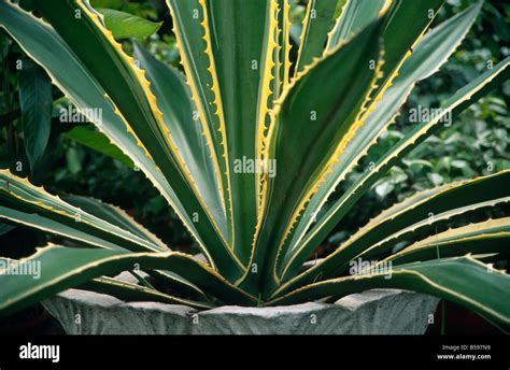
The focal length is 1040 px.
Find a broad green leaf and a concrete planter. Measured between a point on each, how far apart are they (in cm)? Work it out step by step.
Broad green leaf: pixel (311, 129), depth ~ 137.4 cm
Concrete planter: pixel (246, 318), depth ~ 142.4 cm
Gap across the image ~ 27.0 cm
Depth gap = 142.4 - 137.4 = 5.0 cm
Straight-line distance = sqrt(gap across the image**2 + depth gap**2) = sqrt(27.0**2 + 5.0**2) = 27.5 cm
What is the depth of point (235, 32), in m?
1.597
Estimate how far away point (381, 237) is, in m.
1.657
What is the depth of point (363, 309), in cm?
151.7
